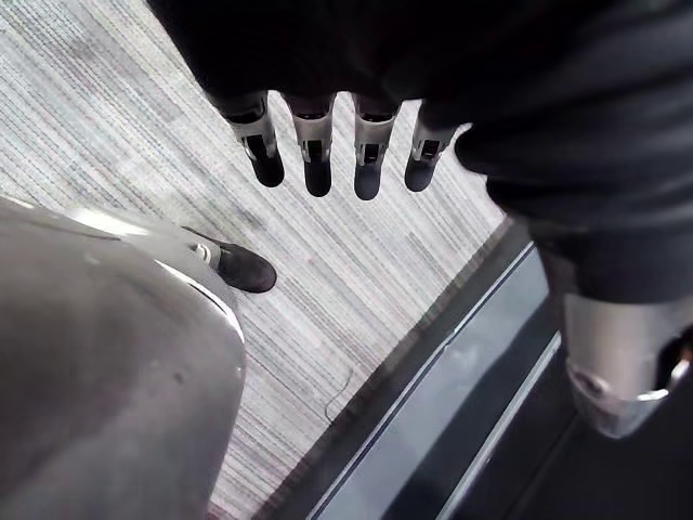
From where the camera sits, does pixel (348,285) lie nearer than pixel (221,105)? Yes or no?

no

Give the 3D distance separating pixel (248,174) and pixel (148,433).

roughly 20.3 in

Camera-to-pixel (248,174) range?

I'd estimate 22.2 in.

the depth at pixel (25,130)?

Maybe 18.1 in.

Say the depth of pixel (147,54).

Depth: 20.0 in.

